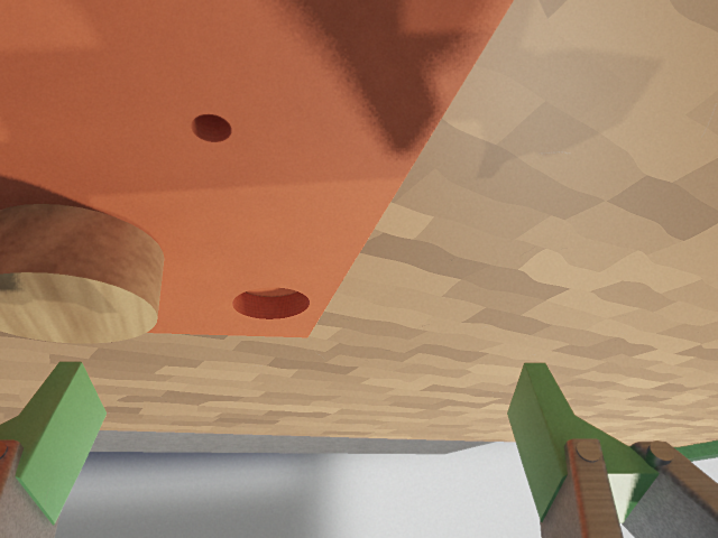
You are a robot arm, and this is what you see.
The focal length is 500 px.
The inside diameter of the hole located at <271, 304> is 3.0 centimeters.
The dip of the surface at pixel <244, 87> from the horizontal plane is 0 deg.
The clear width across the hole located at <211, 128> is 0.9 centimeters.
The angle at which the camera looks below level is 28 deg.
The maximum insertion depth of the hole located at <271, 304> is 1.0 centimeters.
